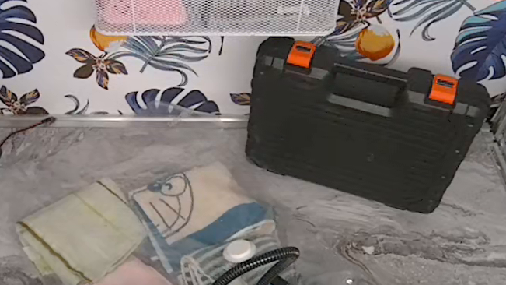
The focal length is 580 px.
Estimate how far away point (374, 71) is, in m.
0.917
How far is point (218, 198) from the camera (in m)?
1.064
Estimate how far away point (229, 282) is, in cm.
52.3
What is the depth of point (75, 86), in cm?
122.6
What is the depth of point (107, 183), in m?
1.094
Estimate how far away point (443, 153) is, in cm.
93.3
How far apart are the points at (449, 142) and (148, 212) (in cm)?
51.4
